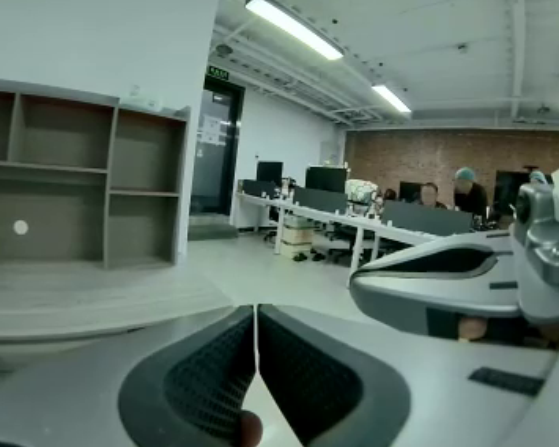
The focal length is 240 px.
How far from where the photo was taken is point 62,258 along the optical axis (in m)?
0.661

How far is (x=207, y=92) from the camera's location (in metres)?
3.410

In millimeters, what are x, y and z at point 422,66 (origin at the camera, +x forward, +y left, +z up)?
(2660, -2054, 2077)

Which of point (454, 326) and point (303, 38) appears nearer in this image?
point (454, 326)

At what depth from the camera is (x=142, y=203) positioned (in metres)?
0.830

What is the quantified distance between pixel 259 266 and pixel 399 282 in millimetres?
2836

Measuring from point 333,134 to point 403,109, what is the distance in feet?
6.339

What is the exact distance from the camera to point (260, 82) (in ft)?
11.477

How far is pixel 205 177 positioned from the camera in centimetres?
379.1

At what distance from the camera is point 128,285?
0.637 metres

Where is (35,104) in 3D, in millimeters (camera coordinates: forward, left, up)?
(478, 791, 366)

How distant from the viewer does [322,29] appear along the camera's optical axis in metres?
2.223

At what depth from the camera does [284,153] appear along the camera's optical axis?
4.543 meters

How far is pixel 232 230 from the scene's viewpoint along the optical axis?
3926mm

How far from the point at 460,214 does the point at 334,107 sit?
371.6 cm

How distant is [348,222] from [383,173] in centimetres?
319.8

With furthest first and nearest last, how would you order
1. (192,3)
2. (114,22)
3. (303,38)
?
(303,38), (192,3), (114,22)

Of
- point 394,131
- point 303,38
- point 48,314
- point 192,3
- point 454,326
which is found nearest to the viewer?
point 454,326

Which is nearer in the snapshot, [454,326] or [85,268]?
[454,326]

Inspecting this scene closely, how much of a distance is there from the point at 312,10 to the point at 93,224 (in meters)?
2.713

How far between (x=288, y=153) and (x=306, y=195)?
6.421 ft

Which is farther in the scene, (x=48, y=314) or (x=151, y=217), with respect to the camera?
(x=151, y=217)

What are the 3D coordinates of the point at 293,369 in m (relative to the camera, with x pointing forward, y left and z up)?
(0.085, -0.006, -0.055)
